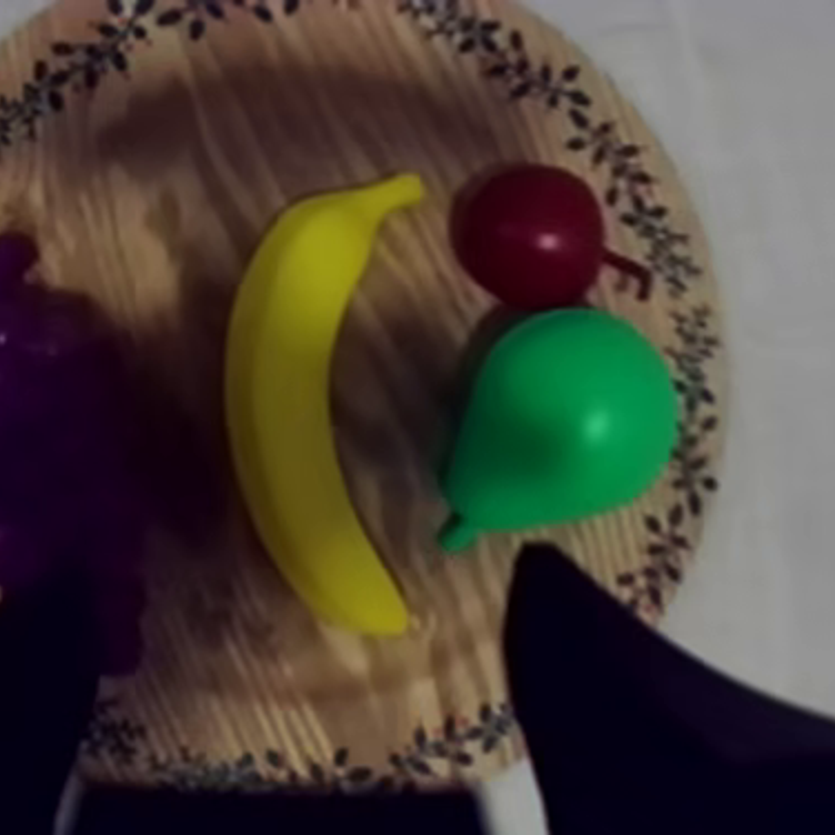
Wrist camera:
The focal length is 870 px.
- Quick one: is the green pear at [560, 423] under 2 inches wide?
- No.
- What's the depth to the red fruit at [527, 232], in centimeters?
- ~24.8 centimeters.
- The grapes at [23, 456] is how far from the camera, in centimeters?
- ~21.9 centimeters.
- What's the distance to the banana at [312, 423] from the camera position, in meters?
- ~0.248 meters.
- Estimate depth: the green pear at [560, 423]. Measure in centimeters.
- ~24.2 centimeters.
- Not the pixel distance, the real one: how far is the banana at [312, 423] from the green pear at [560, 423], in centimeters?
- ~7.1 centimeters.
